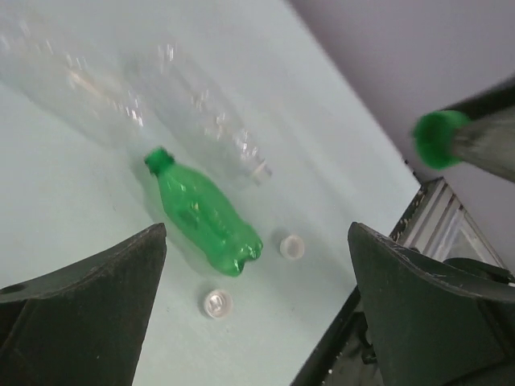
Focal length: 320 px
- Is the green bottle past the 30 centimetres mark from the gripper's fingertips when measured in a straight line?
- no
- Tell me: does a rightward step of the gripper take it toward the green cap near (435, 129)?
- yes
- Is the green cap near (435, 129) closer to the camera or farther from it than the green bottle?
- closer
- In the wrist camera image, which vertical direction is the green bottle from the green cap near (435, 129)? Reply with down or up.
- down
